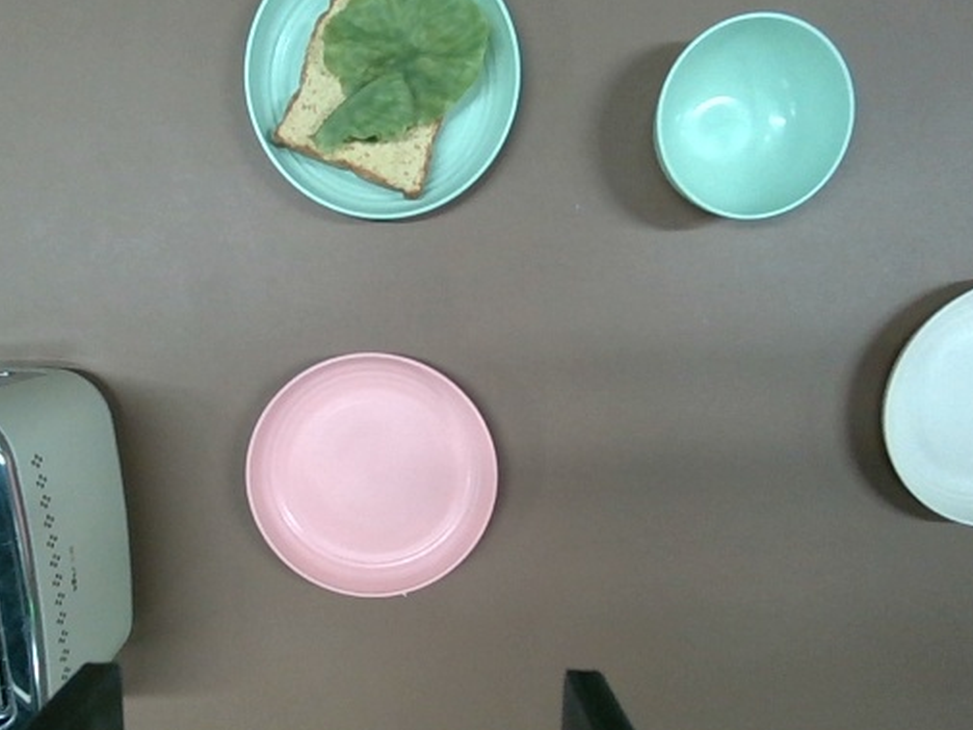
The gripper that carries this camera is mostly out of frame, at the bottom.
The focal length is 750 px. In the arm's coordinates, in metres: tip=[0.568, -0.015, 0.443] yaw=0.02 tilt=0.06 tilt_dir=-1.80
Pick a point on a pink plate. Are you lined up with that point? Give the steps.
Pink plate: pixel (370, 453)
Spot straight below the gripper: (387, 426)
Gap right in the picture: about -0.013 m
Gap up in the picture: about -0.023 m
Picture right, in the arm's axes = (cos(yaw), sin(yaw)) = (cos(0.02), sin(0.02)) = (1.000, 0.020)
Picture up, in the arm's axes = (-sin(yaw), cos(yaw)) = (-0.020, 1.000)
Move = gap right * picture right + gap up * picture up = -0.013 * (1.000, 0.020) + (-0.023) * (-0.020, 1.000) = (-0.013, -0.023) m
New position = tip + move = (0.568, -0.015) + (-0.013, -0.023) = (0.555, -0.038) m
Length of the move = sqrt((-0.013)^2 + (-0.023)^2) = 0.026 m
Lined up (within 0.02 m)? 0.026 >= 0.02, so no
